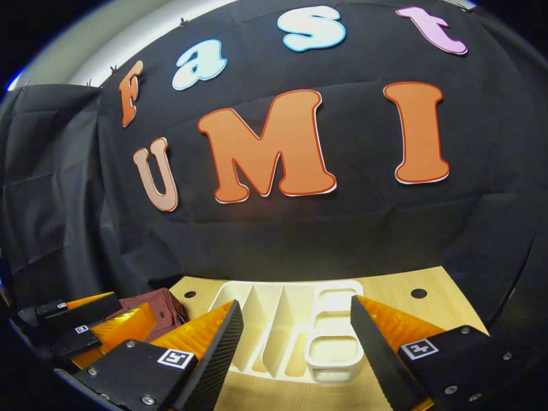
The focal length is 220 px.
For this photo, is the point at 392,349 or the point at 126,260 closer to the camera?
The point at 392,349 is nearer the lens.

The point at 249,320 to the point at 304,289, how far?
0.206 meters

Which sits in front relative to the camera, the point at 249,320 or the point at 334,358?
The point at 334,358, by the look of it.

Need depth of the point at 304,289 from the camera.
0.466 meters or so.

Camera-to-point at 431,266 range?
0.556 meters from the camera.

